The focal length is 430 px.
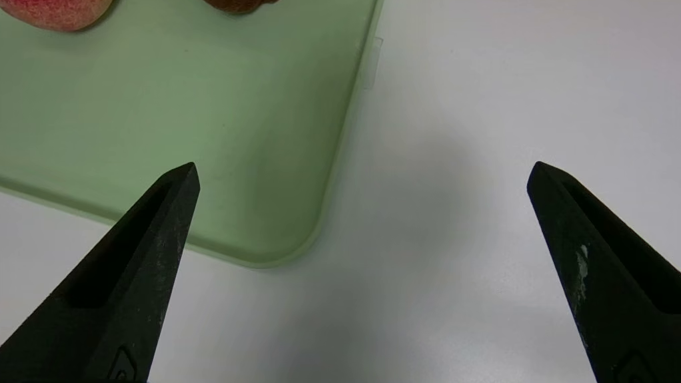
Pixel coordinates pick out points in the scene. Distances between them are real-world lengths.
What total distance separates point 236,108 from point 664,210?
0.737 feet

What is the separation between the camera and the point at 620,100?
0.220 m

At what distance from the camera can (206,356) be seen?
0.230 metres

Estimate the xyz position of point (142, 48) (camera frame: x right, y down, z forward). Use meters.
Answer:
(-0.123, -0.089, 0.264)

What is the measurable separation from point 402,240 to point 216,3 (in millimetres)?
157

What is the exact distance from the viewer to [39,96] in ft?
0.889

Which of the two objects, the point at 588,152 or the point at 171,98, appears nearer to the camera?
the point at 588,152

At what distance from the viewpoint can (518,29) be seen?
0.765 feet

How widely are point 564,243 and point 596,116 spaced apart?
5.91 inches

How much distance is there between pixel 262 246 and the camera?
23.4 cm

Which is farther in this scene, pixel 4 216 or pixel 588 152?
pixel 4 216

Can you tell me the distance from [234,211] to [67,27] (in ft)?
0.502

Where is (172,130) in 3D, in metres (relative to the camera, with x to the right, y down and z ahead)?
(-0.100, -0.036, 0.252)

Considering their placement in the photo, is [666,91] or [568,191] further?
[666,91]

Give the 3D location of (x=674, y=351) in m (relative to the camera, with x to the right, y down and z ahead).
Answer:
(0.050, 0.024, 0.066)

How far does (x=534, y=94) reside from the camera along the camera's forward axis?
8.91 inches

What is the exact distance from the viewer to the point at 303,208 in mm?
233

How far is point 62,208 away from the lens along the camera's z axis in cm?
25.4

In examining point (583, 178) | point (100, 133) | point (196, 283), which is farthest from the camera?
point (100, 133)

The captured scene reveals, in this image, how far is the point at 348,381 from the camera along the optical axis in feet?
0.713

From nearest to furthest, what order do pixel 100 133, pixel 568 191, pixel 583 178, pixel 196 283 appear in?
pixel 568 191, pixel 583 178, pixel 196 283, pixel 100 133

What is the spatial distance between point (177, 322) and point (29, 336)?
18.4cm

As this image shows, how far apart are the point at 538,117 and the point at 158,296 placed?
0.665 feet
